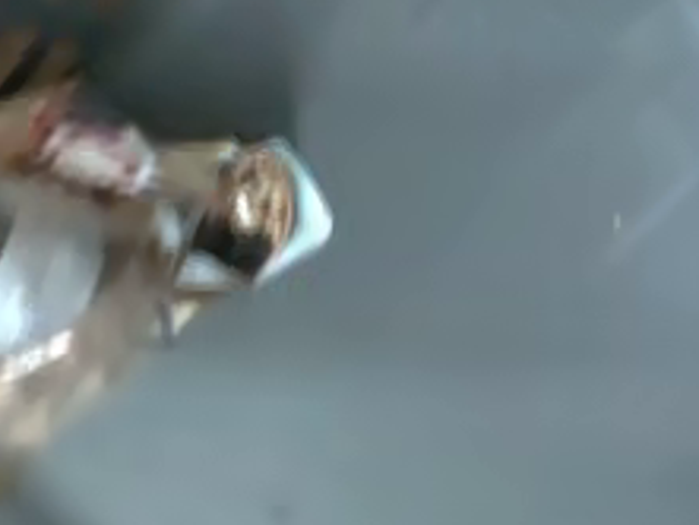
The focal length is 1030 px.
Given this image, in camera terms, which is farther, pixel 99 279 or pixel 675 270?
pixel 675 270

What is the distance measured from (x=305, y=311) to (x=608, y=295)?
0.075 metres

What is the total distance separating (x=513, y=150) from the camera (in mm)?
268

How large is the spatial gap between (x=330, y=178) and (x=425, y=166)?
0.080 ft

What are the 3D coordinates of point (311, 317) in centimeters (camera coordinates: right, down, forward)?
(-1.1, 1.5, 28.2)

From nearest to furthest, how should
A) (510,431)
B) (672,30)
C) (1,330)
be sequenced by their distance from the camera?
(1,330) → (672,30) → (510,431)

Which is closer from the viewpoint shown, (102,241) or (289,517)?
(102,241)

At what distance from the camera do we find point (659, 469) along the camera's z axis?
0.273 meters

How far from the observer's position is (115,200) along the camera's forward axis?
0.752 ft

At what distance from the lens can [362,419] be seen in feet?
0.932

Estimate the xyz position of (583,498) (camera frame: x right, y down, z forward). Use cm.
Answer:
(5.7, 5.9, 27.8)

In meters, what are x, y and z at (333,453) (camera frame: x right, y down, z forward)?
(-0.005, 0.052, 0.287)

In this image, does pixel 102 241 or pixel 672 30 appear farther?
pixel 672 30

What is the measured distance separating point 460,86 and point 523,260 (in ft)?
0.152

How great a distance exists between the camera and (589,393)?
274 millimetres

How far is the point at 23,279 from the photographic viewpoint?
0.683 feet

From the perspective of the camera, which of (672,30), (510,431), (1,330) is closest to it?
(1,330)

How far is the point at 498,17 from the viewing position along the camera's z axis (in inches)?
10.34

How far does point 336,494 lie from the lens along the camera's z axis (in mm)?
289

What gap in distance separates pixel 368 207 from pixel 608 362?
0.228ft

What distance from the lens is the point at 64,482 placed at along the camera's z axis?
0.978ft

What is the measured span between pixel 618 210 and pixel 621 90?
2.9 centimetres

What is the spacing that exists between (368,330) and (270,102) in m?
0.066
